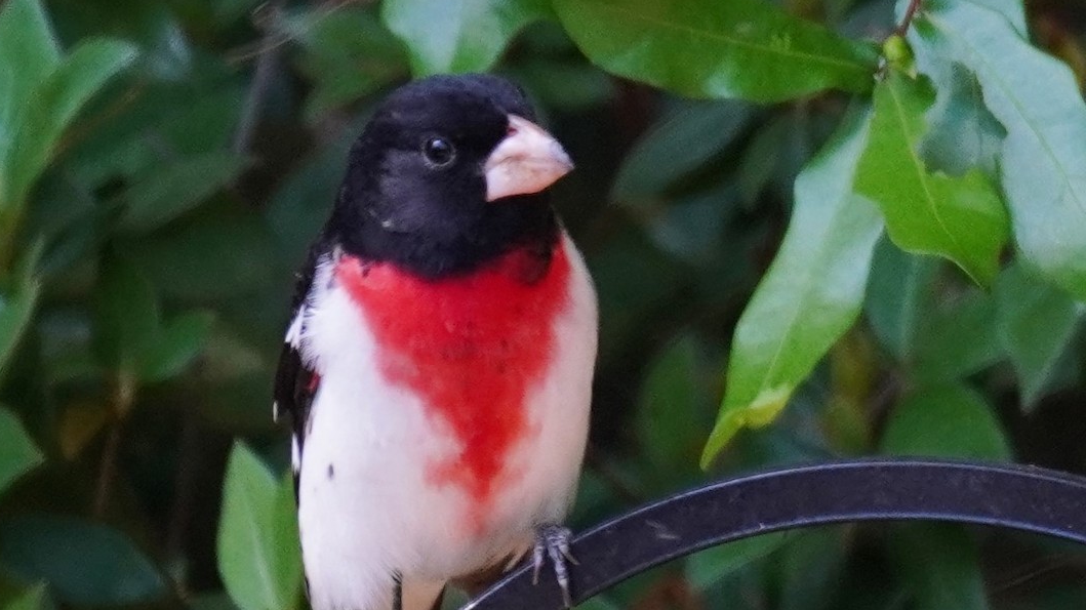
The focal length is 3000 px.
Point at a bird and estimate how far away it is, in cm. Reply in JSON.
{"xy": [432, 379], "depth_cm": 73.0}
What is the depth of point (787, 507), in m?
0.553
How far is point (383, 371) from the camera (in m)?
0.732
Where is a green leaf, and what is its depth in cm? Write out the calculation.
Position in the image: (801, 292)
Edge pixels: (707, 461), (865, 122)
Span in the image = √((865 - 707)² + (461 - 122)²) = 374 px
True span ≈ 7.1 cm
Distance = focal length × true span / span in the image = 3000 × 7.1 / 374 = 57.0 cm
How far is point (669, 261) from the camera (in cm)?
93.2
